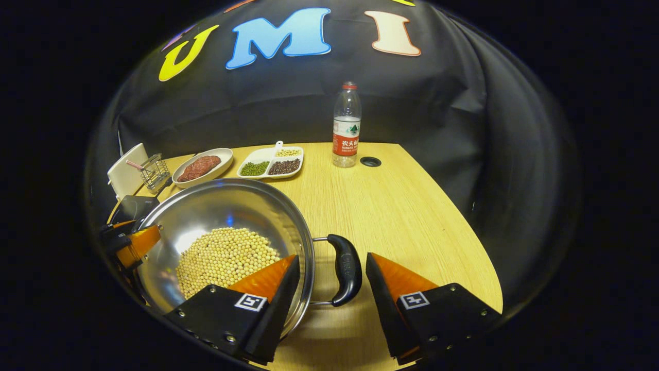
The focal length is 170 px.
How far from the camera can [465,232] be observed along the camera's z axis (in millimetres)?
207

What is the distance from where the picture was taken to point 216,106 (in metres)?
0.404

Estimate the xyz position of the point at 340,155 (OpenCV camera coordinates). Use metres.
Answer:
(0.022, -0.089, 0.376)

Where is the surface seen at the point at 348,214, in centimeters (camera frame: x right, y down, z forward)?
(3.0, 4.5, 26.5)

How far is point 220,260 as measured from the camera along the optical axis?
0.546ft

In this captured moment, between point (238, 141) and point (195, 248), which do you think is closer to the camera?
point (195, 248)

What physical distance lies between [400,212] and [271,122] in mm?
479

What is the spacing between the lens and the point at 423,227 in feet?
0.755

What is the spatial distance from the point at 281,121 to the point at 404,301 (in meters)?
0.557

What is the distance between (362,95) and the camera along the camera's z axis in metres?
0.420

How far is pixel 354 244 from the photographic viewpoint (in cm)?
21.4

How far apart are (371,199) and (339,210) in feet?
0.221

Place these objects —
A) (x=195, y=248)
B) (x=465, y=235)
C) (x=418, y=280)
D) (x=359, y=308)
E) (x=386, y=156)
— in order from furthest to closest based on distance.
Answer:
(x=386, y=156) → (x=465, y=235) → (x=195, y=248) → (x=359, y=308) → (x=418, y=280)

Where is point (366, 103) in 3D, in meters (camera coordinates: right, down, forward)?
(0.110, -0.301, 0.436)

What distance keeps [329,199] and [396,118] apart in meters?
0.391

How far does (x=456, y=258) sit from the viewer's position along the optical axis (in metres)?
0.170

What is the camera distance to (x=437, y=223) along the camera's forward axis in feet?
0.767

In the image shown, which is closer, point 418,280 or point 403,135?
point 418,280

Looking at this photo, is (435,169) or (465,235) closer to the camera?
(465,235)

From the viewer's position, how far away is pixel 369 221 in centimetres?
24.9

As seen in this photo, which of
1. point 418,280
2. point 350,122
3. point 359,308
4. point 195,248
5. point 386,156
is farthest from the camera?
point 386,156

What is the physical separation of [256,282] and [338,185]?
0.266 m

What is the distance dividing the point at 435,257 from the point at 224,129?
2.303 feet
